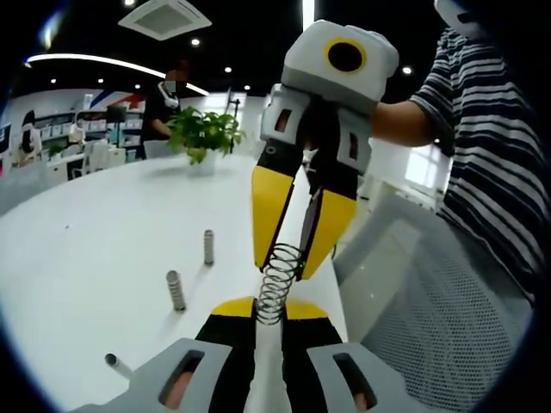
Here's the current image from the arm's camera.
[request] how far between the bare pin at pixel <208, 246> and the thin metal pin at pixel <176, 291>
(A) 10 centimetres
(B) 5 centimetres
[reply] (A) 10 centimetres
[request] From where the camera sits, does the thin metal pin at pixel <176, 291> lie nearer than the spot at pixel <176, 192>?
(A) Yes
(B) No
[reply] (A) Yes
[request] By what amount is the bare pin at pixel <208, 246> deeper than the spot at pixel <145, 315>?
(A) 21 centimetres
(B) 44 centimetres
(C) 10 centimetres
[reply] (C) 10 centimetres
